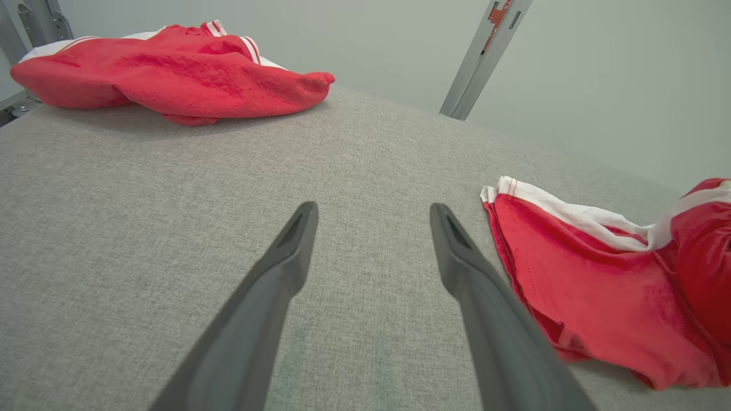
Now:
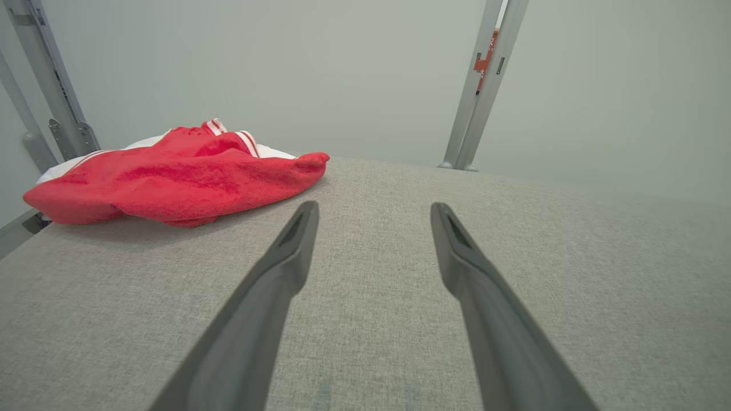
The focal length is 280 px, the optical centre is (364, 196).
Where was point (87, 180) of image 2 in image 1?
[78, 63]
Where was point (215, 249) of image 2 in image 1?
[216, 149]
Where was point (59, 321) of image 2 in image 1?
[58, 194]
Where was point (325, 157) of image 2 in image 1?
[331, 79]
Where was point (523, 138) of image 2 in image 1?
[520, 102]
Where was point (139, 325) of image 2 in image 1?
[142, 206]
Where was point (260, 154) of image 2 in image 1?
[263, 64]
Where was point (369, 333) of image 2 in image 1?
[361, 238]
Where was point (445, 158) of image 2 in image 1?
[441, 111]
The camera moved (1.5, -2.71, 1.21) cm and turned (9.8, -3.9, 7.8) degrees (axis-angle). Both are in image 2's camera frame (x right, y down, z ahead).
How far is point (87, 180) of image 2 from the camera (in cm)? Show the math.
Same point in image 1: (78, 63)
Lens distortion: too large to triangulate
Depth ≈ 25.5 cm
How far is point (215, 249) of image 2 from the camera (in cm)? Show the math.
Same point in image 1: (216, 149)
Lens distortion: small
Corrected for the turn = (216, 149) rotated by (-9.8, 3.9, -7.8) degrees = (239, 216)
Shift in y = 216 - 249 = -33 px
Pixels from centre = 216 - 196 = 20 px
Depth = (focal length · move down - pixels from centre · move ahead) / shift = (280 · (-2.71) - 20 · 1.21) / (-33) = (-758.8 - 24.2) / (-33) = -783 / (-33) = 23.7 cm
